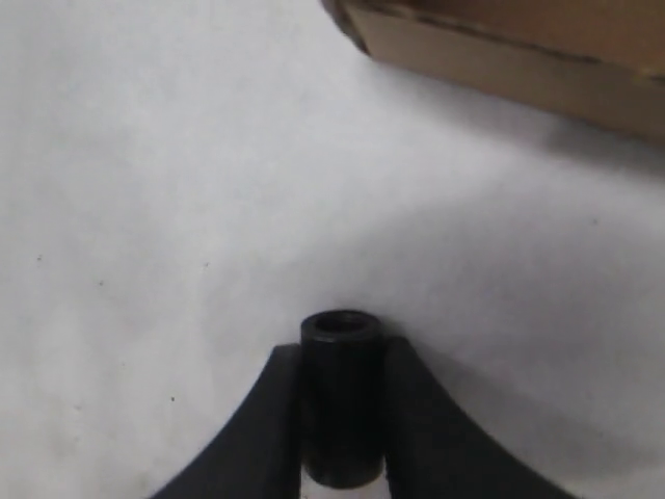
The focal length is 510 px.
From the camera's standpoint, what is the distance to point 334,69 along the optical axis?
9.9 cm

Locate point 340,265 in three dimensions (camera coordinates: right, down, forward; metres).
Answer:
(0.001, 0.008, 0.108)

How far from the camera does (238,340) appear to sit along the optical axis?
0.115 m

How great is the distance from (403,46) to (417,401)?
59 mm

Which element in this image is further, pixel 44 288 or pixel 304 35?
pixel 44 288

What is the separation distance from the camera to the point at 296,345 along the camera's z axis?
0.375 ft

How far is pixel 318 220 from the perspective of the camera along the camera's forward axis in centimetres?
10.7

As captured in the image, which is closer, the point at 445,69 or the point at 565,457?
the point at 445,69

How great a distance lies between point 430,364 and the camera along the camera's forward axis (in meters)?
0.110

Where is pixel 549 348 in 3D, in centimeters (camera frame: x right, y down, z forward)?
(4.4, 2.5, 10.5)

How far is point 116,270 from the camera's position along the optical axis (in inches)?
4.57

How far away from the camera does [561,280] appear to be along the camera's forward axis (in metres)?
0.102

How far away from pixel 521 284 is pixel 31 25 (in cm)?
11.5

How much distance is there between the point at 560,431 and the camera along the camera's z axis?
10.8 centimetres

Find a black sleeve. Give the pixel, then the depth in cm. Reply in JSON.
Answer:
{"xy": [341, 400], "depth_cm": 10.0}

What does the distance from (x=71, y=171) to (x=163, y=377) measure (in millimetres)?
52

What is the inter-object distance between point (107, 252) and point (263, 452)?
0.208 ft

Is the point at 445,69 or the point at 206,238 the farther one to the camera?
the point at 206,238
